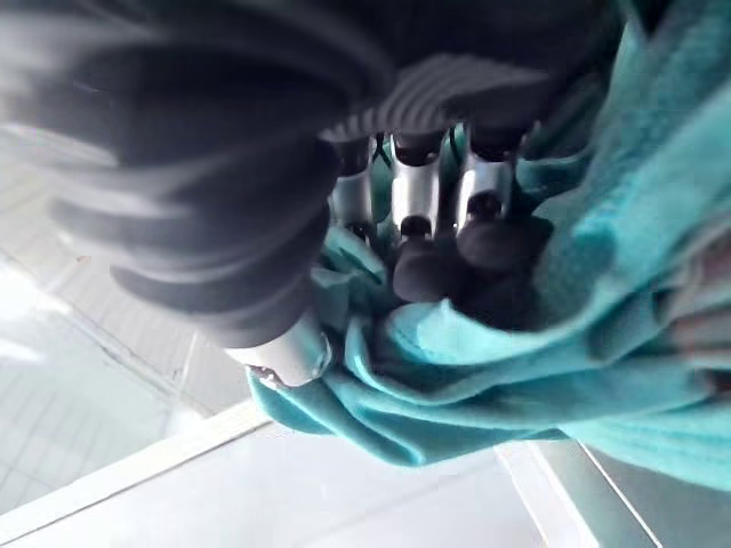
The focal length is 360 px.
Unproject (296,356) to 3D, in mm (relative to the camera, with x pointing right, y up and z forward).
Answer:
(-14, -18, 97)

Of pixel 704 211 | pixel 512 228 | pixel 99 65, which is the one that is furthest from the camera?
pixel 512 228

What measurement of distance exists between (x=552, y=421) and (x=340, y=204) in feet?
0.308

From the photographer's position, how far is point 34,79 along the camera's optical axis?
0.143ft

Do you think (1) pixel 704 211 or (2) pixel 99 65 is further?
(1) pixel 704 211

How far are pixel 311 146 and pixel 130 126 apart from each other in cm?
2.7

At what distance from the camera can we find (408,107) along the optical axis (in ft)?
0.251

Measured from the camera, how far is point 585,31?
68mm

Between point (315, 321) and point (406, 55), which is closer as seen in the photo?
point (406, 55)

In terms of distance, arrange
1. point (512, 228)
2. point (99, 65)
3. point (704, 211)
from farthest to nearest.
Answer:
point (512, 228)
point (704, 211)
point (99, 65)

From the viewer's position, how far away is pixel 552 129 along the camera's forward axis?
116 millimetres

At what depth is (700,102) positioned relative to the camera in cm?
6.2

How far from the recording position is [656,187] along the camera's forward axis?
7.0 cm

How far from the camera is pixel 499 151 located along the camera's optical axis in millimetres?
100

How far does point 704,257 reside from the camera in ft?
0.249

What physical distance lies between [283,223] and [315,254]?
0.015 metres

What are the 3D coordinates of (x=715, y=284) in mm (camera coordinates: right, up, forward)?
(79, 1, 77)

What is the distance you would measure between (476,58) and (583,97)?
2.50 inches

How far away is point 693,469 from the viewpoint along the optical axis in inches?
3.52

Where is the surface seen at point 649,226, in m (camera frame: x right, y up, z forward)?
(0.062, 0.013, 0.074)

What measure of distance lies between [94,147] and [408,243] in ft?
0.275

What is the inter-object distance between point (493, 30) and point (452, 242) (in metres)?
0.062
